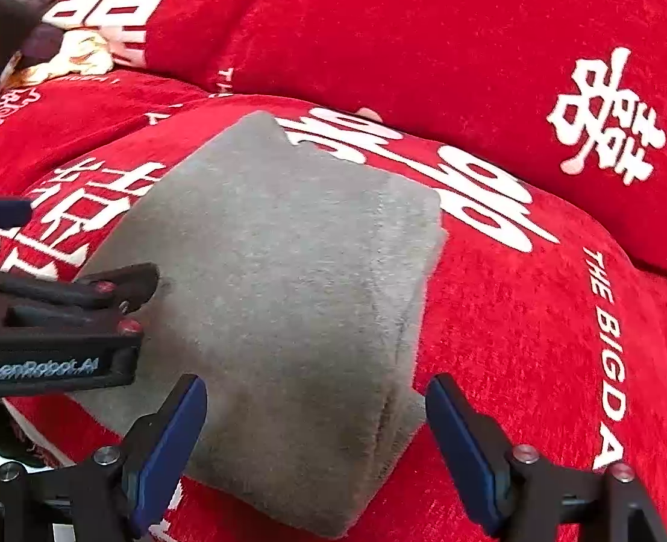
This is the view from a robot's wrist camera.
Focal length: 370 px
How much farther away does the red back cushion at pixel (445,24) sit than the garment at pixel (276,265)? Around 0.190 meters.
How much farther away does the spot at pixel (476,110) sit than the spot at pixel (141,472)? Around 0.377 meters.
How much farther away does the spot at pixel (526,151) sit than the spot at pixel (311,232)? Around 0.225 meters.
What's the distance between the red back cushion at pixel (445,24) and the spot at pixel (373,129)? Around 0.188 meters.
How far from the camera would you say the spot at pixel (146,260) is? Around 0.189 meters.
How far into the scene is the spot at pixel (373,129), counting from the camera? Around 0.501 meters.
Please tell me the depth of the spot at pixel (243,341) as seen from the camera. Around 0.171 meters.
